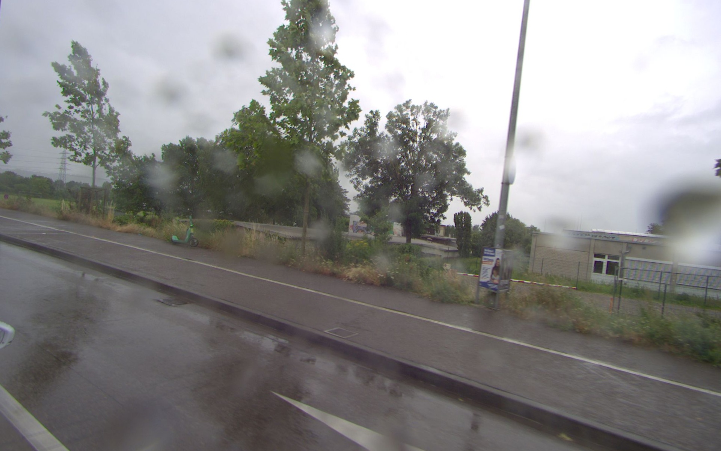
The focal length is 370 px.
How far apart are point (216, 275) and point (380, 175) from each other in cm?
2998

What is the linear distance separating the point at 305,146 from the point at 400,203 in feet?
84.4

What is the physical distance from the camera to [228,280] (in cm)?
788

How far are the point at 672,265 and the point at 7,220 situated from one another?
43006 millimetres

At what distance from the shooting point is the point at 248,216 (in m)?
48.1

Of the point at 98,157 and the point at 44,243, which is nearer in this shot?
the point at 44,243

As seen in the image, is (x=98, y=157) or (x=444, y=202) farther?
(x=444, y=202)

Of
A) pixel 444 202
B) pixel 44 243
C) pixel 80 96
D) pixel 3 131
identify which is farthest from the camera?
pixel 444 202

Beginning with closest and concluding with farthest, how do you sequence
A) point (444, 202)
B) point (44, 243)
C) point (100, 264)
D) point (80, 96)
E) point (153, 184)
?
point (100, 264)
point (44, 243)
point (80, 96)
point (444, 202)
point (153, 184)

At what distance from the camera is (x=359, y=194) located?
37.1 m

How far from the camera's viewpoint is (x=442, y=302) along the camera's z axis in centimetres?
796

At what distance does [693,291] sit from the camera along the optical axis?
30.4 meters

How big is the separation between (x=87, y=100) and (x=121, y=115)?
1.43 meters

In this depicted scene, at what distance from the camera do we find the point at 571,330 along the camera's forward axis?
22.0ft

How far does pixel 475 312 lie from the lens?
7.46 m

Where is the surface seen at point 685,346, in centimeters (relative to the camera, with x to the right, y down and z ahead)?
(515, 170, 590)

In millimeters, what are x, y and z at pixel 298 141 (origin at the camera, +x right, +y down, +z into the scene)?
(-1717, -2441, 10001)

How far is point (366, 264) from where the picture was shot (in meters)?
9.77

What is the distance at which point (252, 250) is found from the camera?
11.8 m

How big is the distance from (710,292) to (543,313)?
33.4m

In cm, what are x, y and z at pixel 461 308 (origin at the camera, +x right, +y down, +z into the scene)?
(203, 144, 759)

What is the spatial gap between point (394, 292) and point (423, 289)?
0.75m

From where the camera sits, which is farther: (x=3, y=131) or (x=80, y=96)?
(x=3, y=131)
